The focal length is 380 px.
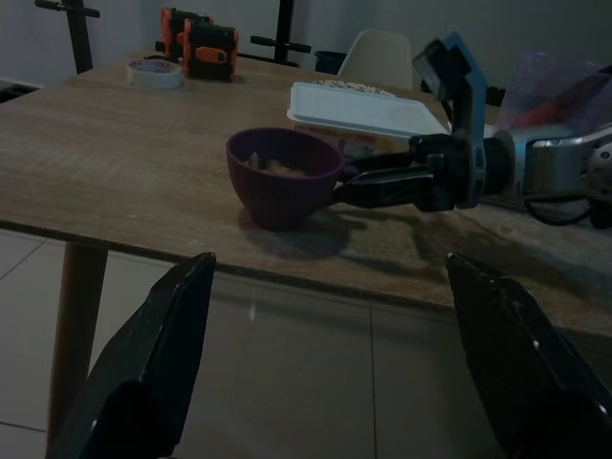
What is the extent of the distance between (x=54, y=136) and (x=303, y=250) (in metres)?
0.29

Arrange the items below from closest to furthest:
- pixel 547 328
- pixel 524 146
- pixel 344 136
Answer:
pixel 547 328 < pixel 524 146 < pixel 344 136

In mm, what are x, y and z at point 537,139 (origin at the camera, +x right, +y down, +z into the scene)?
(171, -70, 292)

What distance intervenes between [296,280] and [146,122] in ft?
0.99

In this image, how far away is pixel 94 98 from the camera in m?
0.49

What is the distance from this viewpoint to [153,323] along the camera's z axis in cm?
7.4

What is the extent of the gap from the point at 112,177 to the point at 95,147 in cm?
6.4

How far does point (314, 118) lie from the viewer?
42.4cm

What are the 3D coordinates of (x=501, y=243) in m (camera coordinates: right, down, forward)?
(0.184, 0.012, 0.376)

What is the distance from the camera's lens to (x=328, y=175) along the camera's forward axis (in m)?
0.29

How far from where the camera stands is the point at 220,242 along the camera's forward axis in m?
0.30

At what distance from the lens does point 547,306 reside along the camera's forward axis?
309 mm

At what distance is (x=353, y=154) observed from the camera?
46.1 centimetres

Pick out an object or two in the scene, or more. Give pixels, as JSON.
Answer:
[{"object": "bowl", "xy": [284, 172]}]

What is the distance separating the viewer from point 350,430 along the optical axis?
888 millimetres

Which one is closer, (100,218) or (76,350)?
(100,218)

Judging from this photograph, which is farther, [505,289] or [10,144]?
[10,144]

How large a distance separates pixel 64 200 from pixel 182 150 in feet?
0.45
